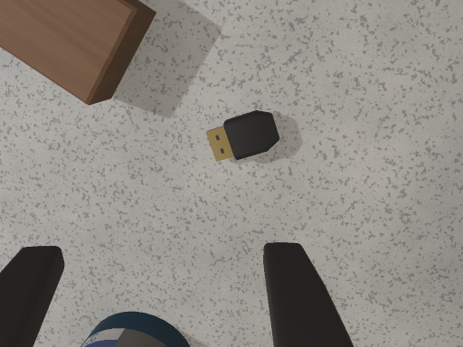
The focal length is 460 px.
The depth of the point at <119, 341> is twenty-two centimetres.
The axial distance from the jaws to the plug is ten centimetres.
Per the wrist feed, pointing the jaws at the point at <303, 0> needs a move up.
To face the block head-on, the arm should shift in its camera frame up.
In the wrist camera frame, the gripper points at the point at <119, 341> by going down.
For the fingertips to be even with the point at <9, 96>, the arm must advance fourteen centimetres.
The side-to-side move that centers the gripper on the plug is two centimetres to the right.
